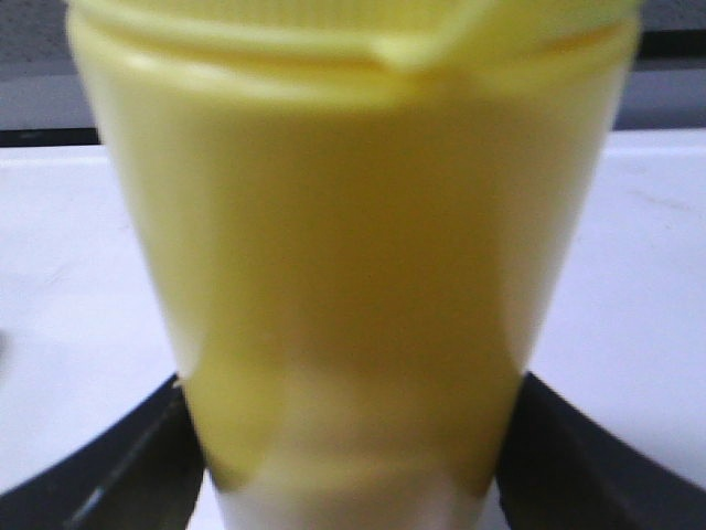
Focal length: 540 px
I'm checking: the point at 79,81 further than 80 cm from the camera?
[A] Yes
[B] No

B

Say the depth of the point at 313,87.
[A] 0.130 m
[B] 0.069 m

B

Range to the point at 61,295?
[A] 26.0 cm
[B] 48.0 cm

A

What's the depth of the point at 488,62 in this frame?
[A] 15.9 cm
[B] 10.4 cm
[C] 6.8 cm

B

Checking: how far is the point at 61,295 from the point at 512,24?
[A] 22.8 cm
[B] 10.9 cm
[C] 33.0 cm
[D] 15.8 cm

A

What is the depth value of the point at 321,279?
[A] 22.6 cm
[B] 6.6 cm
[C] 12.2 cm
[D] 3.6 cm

B

